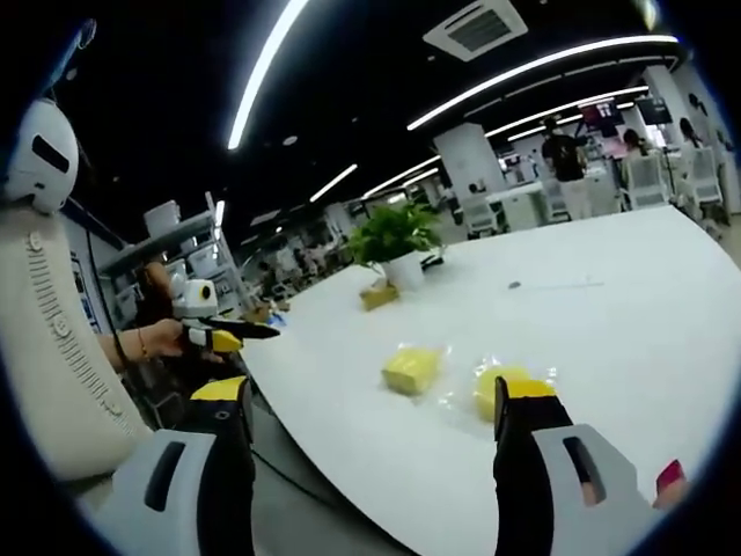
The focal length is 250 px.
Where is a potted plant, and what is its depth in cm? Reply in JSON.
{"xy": [389, 240], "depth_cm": 82.3}
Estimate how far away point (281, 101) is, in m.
2.336
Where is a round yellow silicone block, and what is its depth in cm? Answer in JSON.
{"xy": [484, 394], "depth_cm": 26.3}
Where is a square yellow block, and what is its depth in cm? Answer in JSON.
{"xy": [410, 373], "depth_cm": 37.2}
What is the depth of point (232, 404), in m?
0.077
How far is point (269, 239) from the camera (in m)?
5.395
